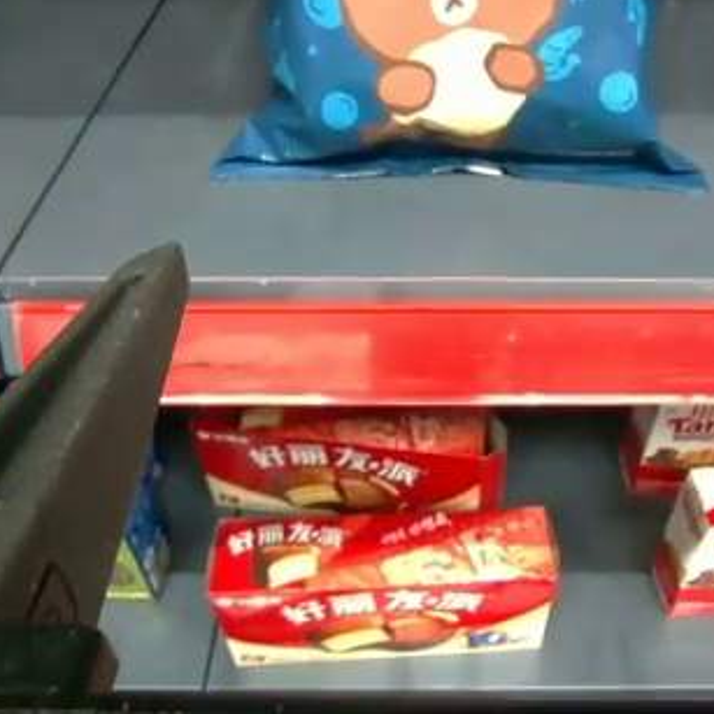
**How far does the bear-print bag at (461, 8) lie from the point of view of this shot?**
28.7 centimeters.

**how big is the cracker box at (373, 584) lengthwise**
23.1 centimeters.

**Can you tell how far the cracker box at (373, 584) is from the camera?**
50.8 centimeters.

